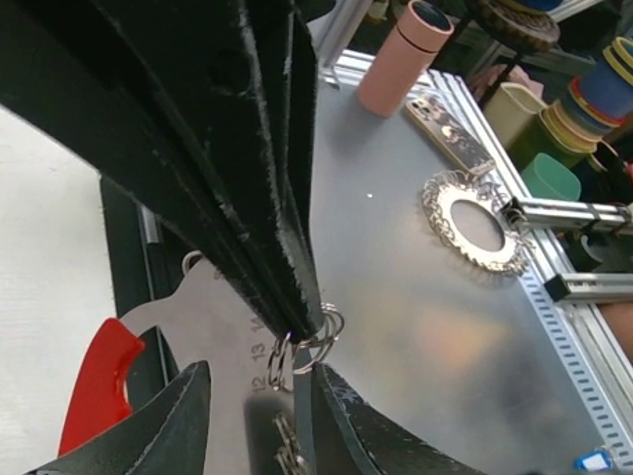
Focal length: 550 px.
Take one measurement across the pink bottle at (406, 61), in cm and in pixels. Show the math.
Physical span: about 5.9 cm
Opposite edges: (383, 46), (421, 71)
Span in the image = sqrt((421 - 383)^2 + (71 - 46)^2) = 45 px
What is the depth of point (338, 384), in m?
0.12
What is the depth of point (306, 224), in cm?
14.6
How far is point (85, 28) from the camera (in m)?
0.09
